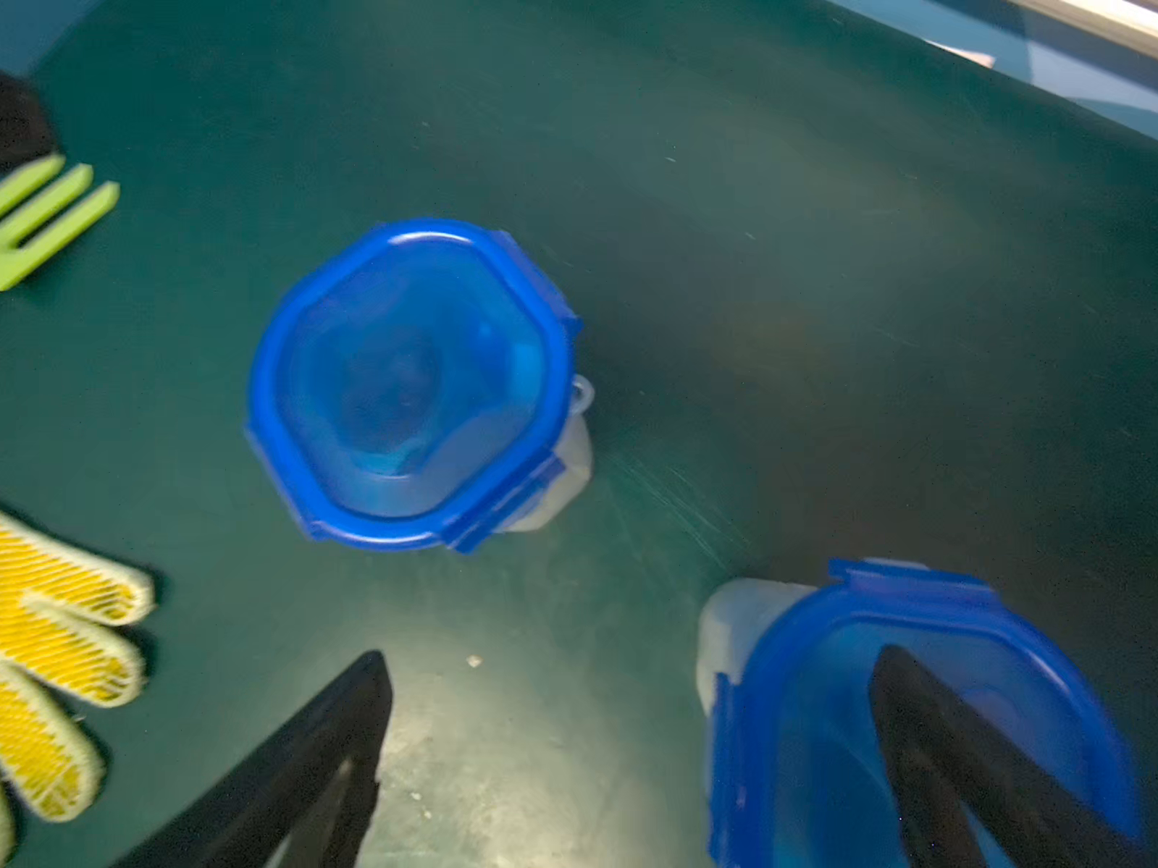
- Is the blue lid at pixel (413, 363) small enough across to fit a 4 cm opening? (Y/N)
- N
